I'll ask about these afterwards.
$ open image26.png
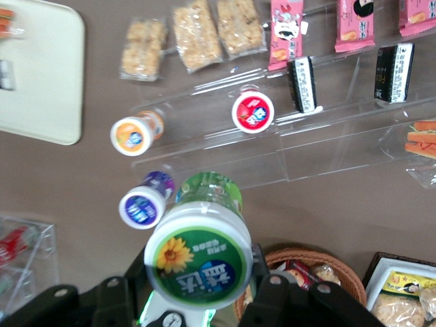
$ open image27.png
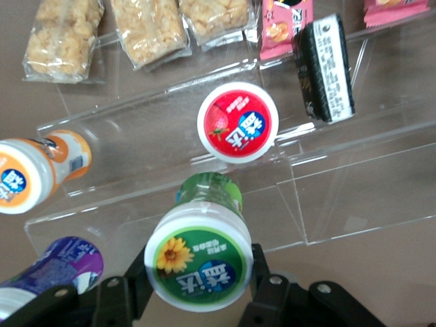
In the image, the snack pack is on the left.
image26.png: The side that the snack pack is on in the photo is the right.
